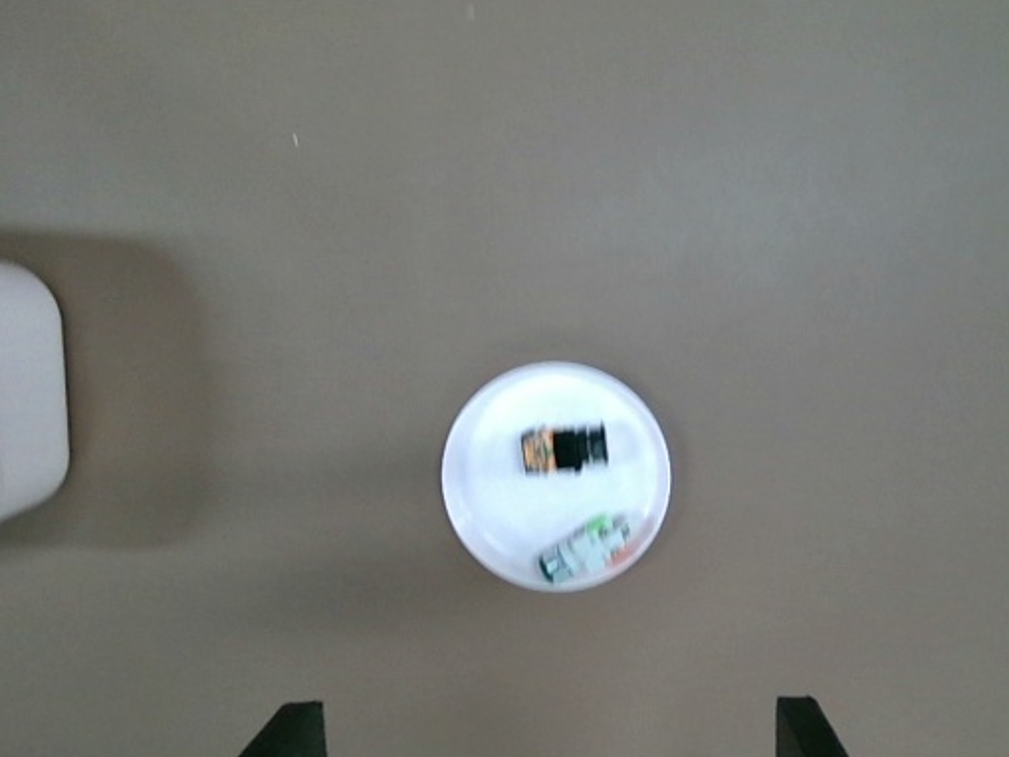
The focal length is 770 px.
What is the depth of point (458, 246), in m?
0.61
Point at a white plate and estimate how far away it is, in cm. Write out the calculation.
Location: (510, 516)
Opposite edges: (443, 477), (669, 477)
Size in pixels = 669 − 443 = 226 px
Actual size ≈ 18.3 cm
Depth = focal length × actual size / size in pixels = 770 × 18.3 / 226 = 62.3 cm
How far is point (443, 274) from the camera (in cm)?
61.4
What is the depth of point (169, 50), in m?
0.59
